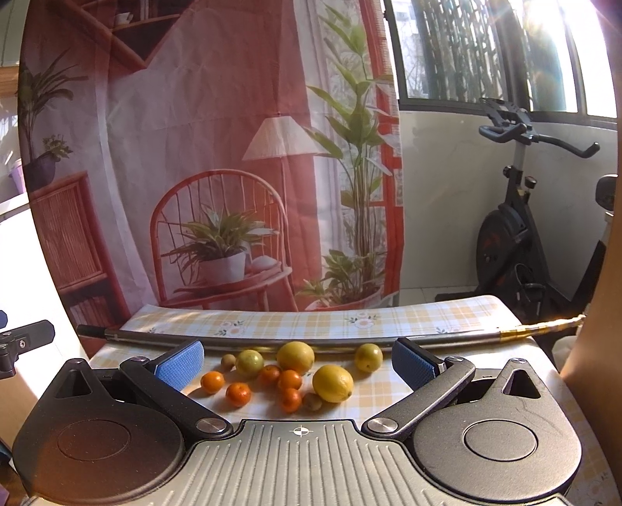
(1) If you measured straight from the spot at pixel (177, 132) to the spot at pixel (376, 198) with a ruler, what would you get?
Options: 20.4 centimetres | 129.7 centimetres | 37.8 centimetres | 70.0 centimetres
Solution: 70.0 centimetres
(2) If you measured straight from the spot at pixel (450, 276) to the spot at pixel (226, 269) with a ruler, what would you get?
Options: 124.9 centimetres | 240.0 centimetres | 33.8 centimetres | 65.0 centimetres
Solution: 124.9 centimetres
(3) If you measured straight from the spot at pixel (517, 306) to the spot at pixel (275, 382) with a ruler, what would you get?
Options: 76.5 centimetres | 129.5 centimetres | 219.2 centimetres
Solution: 76.5 centimetres
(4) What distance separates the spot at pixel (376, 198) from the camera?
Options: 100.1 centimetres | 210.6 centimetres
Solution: 100.1 centimetres
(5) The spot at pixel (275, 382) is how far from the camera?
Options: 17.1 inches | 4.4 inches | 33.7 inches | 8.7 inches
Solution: 17.1 inches
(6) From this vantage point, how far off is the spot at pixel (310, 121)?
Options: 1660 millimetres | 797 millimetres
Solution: 797 millimetres
